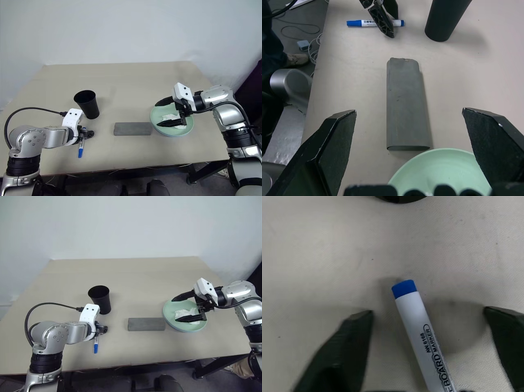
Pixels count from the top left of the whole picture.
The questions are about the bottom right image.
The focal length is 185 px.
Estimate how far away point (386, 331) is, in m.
0.108
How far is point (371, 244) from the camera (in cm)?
11.4
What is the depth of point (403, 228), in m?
0.116
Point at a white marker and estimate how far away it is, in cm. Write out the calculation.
Location: (413, 317)
Edge pixels: (413, 349), (436, 340)
Apparent size = √((436 - 413)² + (349 - 340)²) = 25 px
Physical size ≈ 1.3 cm
Depth = focal length × physical size / apparent size = 185 × 1.3 / 25 = 9.6 cm
